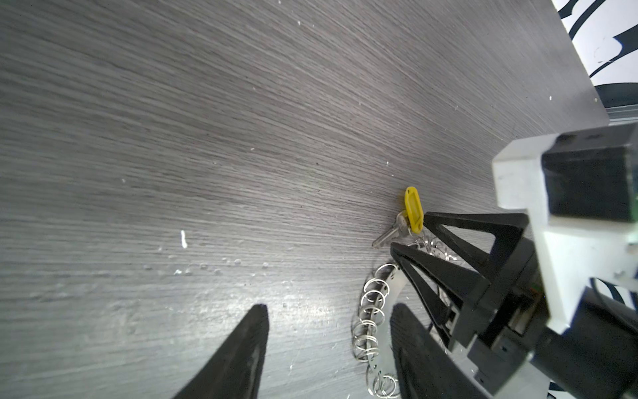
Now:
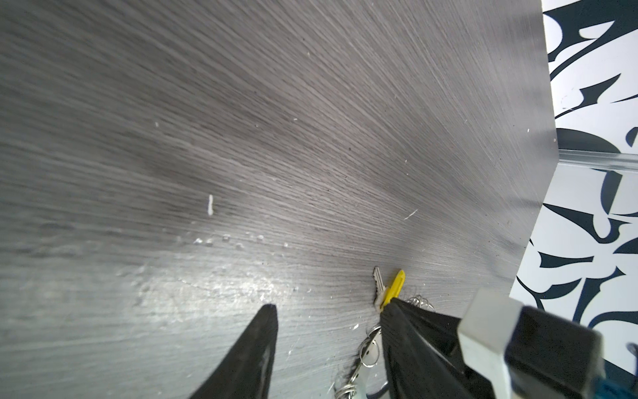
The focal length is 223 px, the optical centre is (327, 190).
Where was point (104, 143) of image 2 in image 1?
[83, 204]
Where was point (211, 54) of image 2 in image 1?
[161, 112]
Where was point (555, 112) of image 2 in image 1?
[588, 69]
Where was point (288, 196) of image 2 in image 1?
[259, 219]
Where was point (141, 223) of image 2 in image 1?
[123, 264]
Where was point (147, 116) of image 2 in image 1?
[114, 176]
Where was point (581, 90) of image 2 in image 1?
[616, 37]
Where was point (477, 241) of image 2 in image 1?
hidden
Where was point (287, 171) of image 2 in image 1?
[254, 196]
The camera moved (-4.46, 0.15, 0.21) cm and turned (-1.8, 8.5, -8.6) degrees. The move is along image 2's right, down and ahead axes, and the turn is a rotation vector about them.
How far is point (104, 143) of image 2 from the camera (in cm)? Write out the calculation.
In image 1: (83, 204)
Lens distortion: small
Without the rotation = (83, 204) rotated by (1.8, -8.5, 8.6) degrees = (-3, 152)
Parallax in x = -3 - 104 = -107 px
Pixels from centre = -3 - 327 = -330 px
Depth = (focal length * move right - pixels from centre * move ahead) / parallax = (223 * (-4.46) - (-330) * 0.21) / (-107) = (-994.58 - (-69.3)) / (-107) = -925.28 / (-107) = 8.6 cm
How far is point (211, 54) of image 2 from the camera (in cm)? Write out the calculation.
In image 1: (161, 112)
Lens distortion: small, but non-square pixels can throw off triangulation
Depth ~ 9.9 cm
